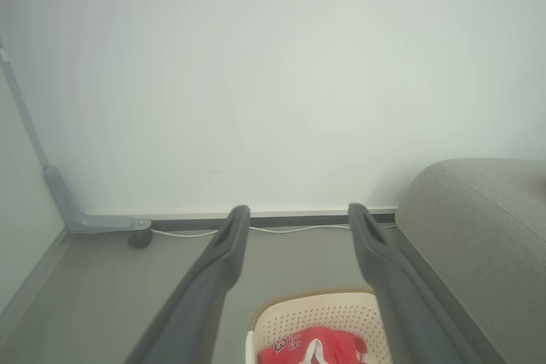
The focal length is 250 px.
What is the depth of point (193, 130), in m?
0.632
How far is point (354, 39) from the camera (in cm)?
58.7
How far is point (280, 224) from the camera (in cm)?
86.9
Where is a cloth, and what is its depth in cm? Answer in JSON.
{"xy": [317, 346], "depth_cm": 47.1}
